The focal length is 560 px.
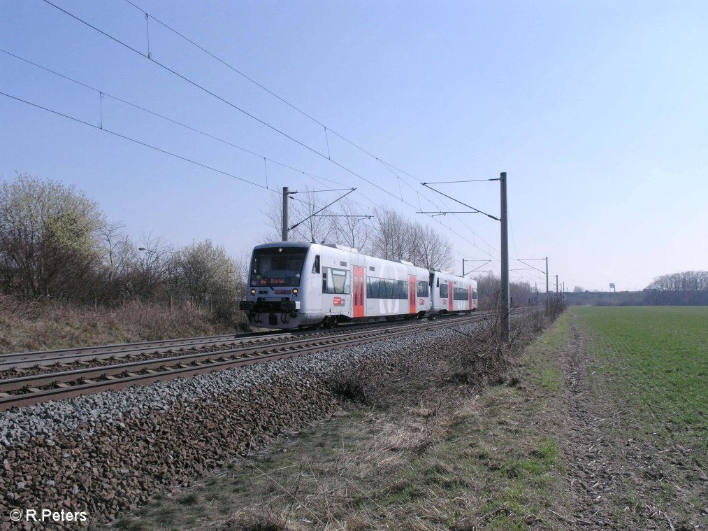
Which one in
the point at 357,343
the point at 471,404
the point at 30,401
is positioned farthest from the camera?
the point at 357,343

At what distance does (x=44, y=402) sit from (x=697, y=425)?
8.90m

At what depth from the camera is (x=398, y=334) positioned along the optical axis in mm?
20200

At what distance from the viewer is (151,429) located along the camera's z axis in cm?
705

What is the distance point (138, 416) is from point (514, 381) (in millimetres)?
8180

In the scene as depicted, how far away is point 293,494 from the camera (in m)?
5.88

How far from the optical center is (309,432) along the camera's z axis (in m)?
9.05

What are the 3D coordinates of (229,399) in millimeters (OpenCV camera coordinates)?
(-1962, 2118, 8820)

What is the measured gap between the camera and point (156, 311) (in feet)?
67.5

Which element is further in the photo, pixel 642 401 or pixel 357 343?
pixel 357 343

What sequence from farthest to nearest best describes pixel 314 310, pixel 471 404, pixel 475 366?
pixel 314 310 > pixel 475 366 > pixel 471 404

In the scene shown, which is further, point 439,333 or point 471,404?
point 439,333

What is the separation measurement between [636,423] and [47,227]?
99.0ft

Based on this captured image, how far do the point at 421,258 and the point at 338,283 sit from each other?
38.3 meters

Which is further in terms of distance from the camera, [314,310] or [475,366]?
[314,310]

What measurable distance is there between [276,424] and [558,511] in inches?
205

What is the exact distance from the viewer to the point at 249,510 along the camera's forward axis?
533cm

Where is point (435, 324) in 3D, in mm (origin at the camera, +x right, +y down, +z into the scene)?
(3923, 2822, 26823)

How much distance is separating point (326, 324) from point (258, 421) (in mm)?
13241

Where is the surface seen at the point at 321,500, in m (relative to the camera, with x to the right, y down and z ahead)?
(-0.31, 2.28, 5.42)

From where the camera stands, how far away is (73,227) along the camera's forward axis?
102ft

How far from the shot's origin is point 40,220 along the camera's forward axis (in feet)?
99.3

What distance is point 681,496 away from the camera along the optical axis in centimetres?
523
